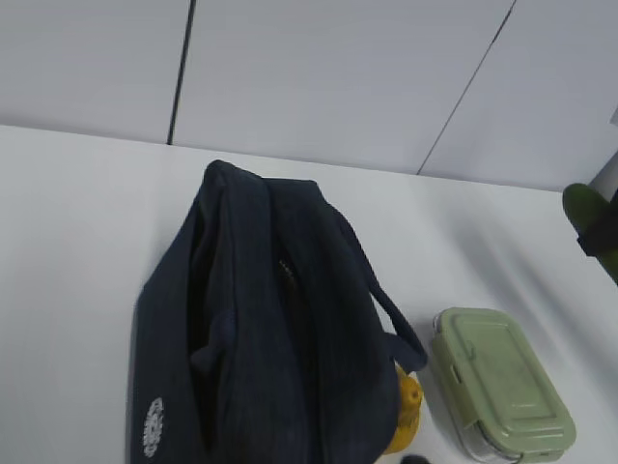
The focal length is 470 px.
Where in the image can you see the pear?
(406, 420)

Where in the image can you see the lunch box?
[502, 382]

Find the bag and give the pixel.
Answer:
(251, 328)

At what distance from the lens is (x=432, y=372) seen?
447 mm
